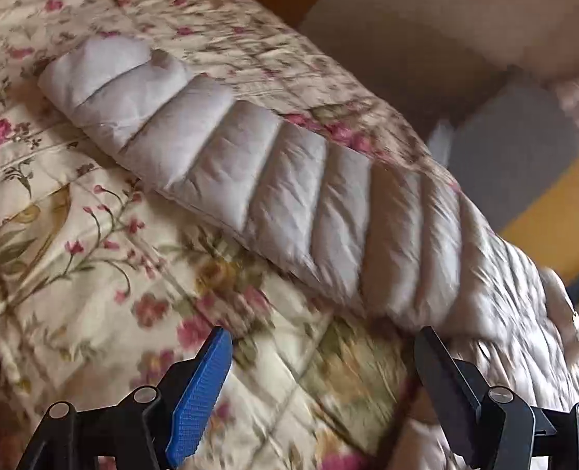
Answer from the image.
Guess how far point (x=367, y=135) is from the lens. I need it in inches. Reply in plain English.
Looks like 15.6 inches.

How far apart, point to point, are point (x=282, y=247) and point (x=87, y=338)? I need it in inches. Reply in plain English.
It's about 5.0 inches.

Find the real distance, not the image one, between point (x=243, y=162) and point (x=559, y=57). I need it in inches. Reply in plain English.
I get 52.8 inches.

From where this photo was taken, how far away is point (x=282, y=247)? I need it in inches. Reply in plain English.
It's 8.0 inches away.

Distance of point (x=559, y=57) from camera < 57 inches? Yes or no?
yes

